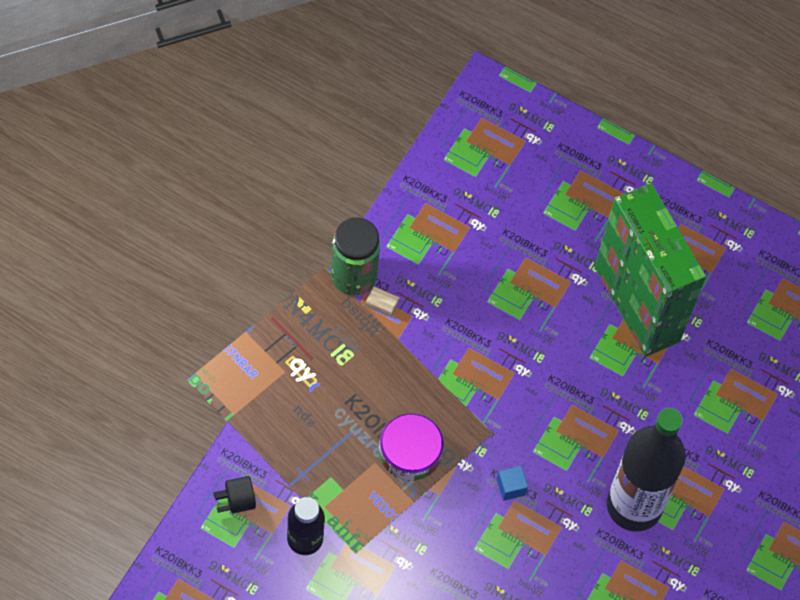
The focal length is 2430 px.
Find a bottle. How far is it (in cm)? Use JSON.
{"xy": [305, 526], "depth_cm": 308.4}
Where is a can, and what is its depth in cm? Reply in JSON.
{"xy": [411, 446], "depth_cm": 319.9}
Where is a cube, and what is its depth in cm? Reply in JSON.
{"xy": [512, 483], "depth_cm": 318.9}
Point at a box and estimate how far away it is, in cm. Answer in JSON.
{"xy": [649, 269], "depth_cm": 315.5}
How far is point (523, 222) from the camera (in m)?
3.388
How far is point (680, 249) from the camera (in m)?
3.147
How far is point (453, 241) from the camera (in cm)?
337.0
